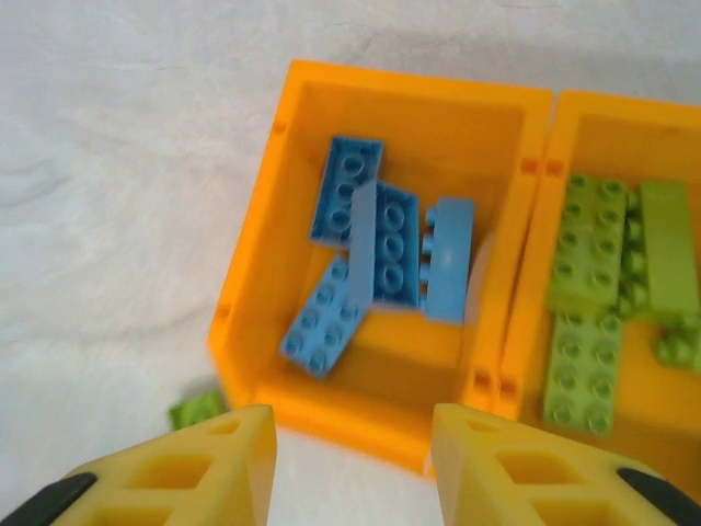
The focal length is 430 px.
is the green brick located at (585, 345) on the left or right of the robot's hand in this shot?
right
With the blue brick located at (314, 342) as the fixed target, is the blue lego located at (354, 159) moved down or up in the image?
down
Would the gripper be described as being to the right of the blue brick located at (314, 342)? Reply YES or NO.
YES
